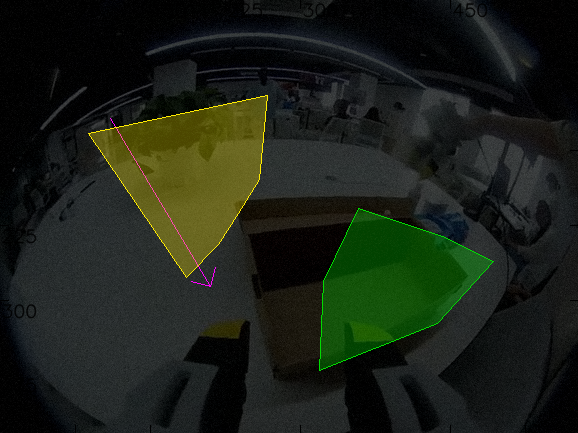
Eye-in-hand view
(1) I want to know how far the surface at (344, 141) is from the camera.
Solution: roughly 282.9 cm
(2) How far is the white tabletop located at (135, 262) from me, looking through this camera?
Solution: roughly 25.8 cm
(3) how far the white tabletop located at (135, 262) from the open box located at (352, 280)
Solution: roughly 39.4 cm
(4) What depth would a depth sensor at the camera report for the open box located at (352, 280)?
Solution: roughly 29.3 cm
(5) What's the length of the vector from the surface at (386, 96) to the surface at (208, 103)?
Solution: roughly 604.1 cm
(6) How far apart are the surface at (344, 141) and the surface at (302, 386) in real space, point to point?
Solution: roughly 326.6 cm
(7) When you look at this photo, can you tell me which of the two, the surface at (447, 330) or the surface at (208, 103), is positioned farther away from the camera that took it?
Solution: the surface at (208, 103)
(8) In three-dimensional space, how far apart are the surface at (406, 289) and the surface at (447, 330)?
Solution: roughly 11.5 cm
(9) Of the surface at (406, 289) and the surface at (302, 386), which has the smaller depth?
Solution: the surface at (302, 386)
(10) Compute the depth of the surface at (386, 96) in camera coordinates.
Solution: roughly 410.1 cm
